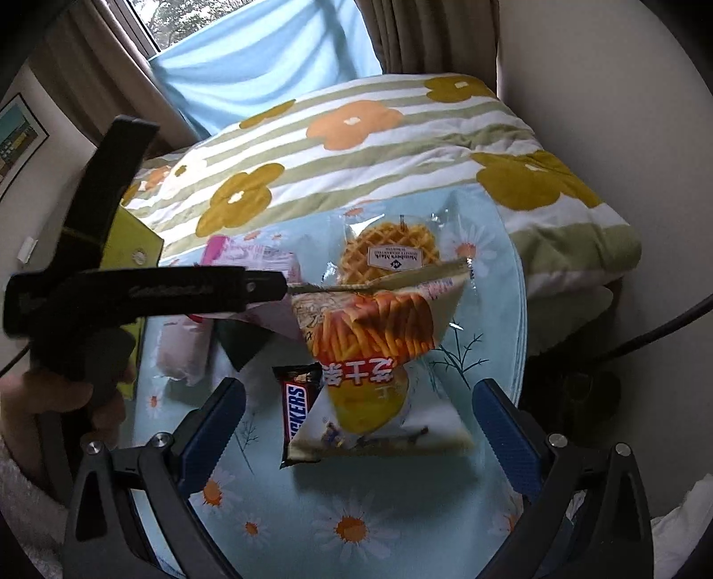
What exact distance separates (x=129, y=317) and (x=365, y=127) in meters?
0.73

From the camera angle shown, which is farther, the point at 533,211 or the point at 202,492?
the point at 533,211

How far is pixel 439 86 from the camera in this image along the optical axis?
652mm

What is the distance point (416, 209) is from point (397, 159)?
0.38 m

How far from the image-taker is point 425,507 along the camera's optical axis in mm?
139

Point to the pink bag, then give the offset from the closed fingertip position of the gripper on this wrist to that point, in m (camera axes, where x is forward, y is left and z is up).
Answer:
[249,258], offset (0.083, 0.090, 0.074)

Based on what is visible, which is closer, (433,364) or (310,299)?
(310,299)

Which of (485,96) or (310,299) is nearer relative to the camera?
(310,299)

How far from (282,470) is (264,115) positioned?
1.11 m

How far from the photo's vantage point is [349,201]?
50.9 centimetres

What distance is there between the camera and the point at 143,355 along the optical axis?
26.2 centimetres

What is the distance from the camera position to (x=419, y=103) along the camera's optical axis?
2.054ft

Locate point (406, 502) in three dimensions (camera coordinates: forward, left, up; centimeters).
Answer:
(14.4, -3.3, -13.1)

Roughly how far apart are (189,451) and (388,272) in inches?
6.38

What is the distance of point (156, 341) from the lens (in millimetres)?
264

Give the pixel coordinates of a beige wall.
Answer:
(624,111)

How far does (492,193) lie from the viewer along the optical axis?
376 mm

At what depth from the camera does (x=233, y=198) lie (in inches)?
25.44

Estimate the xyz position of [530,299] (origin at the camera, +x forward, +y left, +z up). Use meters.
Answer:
(0.346, -0.259, 0.006)
